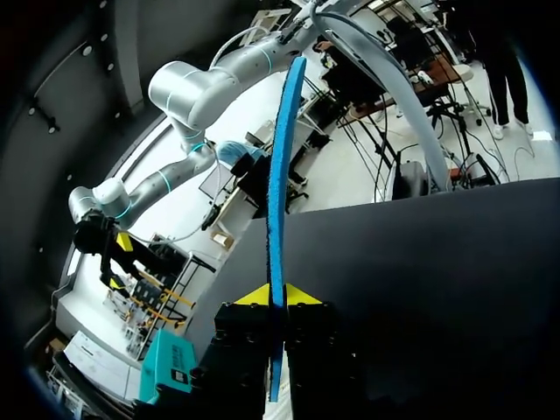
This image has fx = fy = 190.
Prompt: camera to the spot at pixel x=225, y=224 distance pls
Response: 2.63 m

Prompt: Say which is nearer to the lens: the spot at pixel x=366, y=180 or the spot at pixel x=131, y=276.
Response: The spot at pixel x=366, y=180

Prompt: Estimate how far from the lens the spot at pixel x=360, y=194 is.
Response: 1.64 m

